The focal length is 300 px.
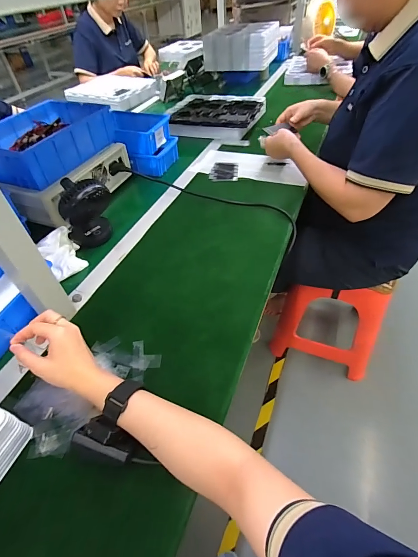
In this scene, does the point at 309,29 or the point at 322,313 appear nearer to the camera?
the point at 322,313

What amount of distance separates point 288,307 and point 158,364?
70.8 centimetres

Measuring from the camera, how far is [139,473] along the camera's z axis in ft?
1.112

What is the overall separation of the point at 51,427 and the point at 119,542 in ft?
0.521

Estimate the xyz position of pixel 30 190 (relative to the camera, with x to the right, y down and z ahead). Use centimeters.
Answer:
(-36.7, -18.2, 61.5)

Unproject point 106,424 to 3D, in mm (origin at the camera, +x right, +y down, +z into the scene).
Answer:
(-118, 168, 344)

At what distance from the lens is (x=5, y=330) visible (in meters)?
0.465

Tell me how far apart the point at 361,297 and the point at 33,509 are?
91.7 centimetres

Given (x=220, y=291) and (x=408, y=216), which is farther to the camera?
(x=408, y=216)

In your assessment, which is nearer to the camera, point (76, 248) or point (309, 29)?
point (76, 248)

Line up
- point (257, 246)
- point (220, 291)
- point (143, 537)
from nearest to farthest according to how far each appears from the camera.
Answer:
1. point (143, 537)
2. point (220, 291)
3. point (257, 246)

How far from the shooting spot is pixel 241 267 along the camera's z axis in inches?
22.30

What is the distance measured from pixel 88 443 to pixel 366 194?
0.613 metres

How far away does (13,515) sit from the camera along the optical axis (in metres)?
0.328

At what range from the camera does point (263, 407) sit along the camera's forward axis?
3.549 ft

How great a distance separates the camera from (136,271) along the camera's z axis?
1.885ft

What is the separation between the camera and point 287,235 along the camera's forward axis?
0.617 m

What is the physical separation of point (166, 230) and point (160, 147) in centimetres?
30.4

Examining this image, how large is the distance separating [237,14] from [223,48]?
27.61 inches

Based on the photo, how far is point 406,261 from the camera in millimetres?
761

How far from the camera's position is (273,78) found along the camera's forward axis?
1.342 metres

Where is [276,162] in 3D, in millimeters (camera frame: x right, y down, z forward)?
(191, -325, 839)

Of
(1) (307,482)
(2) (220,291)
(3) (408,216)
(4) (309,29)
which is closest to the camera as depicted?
(2) (220,291)
